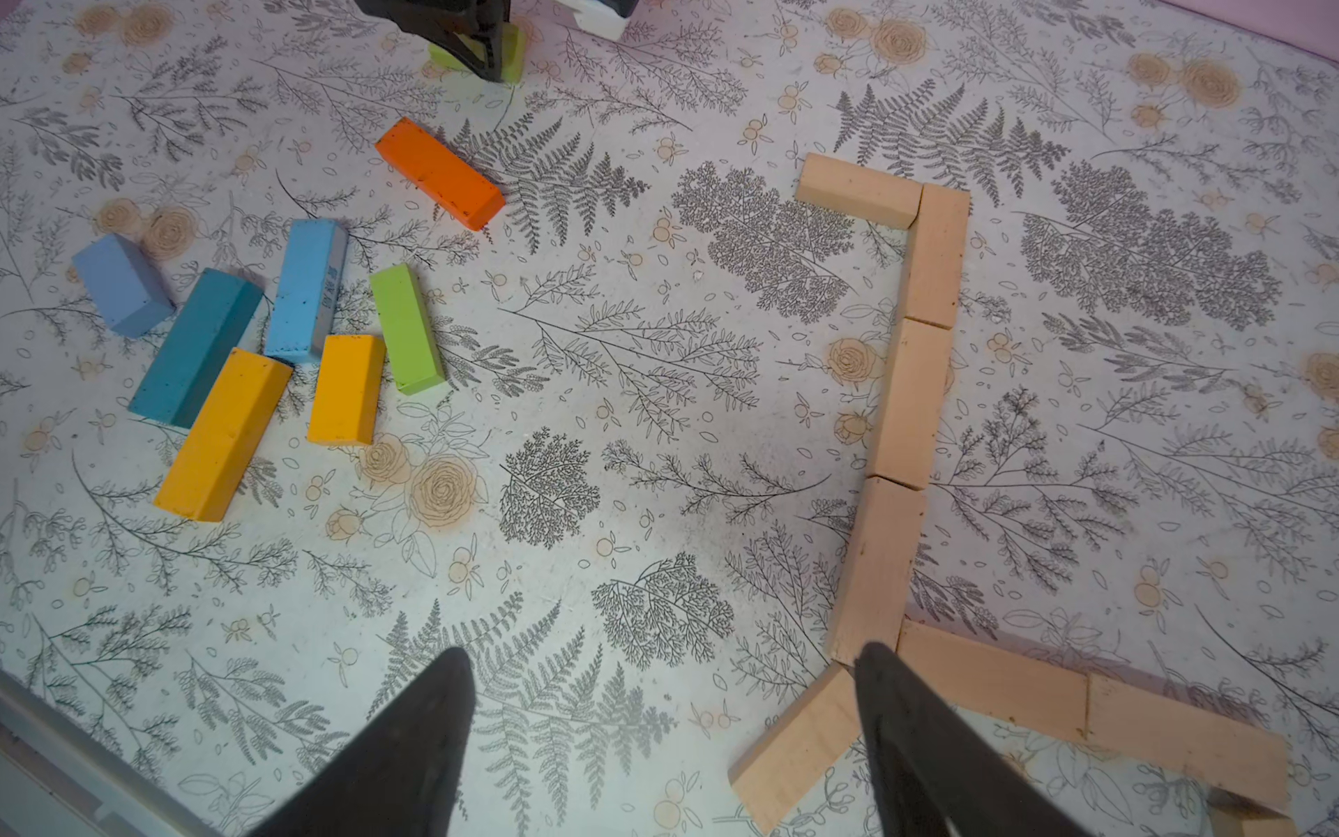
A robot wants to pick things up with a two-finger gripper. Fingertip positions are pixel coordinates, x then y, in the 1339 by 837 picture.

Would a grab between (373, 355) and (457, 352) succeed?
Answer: No

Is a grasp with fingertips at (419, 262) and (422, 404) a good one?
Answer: Yes

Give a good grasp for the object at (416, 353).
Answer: [[349, 317], [474, 341]]

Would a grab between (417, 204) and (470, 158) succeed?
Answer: Yes

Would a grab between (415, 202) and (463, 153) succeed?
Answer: Yes

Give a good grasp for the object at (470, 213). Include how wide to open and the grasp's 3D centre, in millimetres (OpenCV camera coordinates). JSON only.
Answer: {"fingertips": [[415, 208], [469, 153]], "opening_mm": 52, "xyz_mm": [-148, -146, 319]}

